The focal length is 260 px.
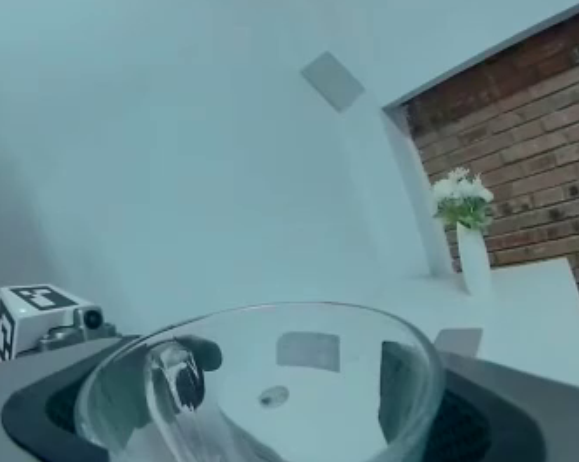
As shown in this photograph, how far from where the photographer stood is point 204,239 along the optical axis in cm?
57.1

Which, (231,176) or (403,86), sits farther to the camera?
(403,86)

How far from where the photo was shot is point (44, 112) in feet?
1.21

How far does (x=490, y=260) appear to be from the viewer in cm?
87.6

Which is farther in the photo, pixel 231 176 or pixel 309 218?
pixel 309 218

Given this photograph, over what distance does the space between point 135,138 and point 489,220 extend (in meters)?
0.86

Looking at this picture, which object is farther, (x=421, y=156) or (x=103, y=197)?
(x=421, y=156)

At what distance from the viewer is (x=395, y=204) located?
905 mm

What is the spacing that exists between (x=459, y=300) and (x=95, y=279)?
83.0 cm

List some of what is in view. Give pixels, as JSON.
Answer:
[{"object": "cup", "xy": [262, 455]}]

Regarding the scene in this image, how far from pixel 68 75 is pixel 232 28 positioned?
1.823 ft

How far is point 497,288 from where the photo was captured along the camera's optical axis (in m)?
0.59

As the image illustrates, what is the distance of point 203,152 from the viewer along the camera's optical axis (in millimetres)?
597

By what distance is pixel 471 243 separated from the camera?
0.59 m

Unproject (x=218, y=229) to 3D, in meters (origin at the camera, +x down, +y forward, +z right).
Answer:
(-0.003, 0.595, -0.163)

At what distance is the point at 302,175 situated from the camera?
79.4 cm

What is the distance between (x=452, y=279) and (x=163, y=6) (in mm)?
1233

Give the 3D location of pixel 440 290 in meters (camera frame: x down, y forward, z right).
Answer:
(0.181, 0.740, 0.450)
